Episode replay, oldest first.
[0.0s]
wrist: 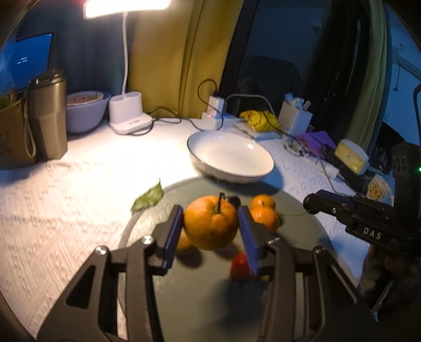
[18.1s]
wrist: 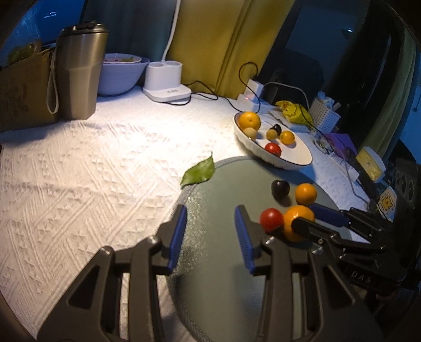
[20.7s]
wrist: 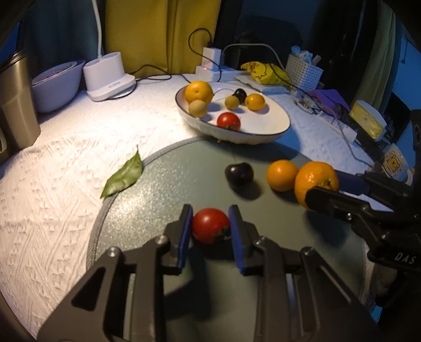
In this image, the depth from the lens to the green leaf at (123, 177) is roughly 14.3 centimeters.
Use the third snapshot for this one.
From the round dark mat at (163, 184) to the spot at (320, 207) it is 13.7 centimeters.
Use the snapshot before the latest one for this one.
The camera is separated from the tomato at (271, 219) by 15.9 centimeters.
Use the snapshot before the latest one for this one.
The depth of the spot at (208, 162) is 21.5 centimeters.
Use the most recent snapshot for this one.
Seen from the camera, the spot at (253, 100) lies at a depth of 24.9 centimeters.
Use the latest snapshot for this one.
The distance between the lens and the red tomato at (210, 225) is 10.2 centimeters.
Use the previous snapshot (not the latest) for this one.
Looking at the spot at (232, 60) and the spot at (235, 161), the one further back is the spot at (232, 60).
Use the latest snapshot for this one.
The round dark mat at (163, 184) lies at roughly 14.8 centimeters from the camera.
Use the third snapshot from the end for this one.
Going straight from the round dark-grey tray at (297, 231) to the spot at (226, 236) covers 17.4 centimeters.
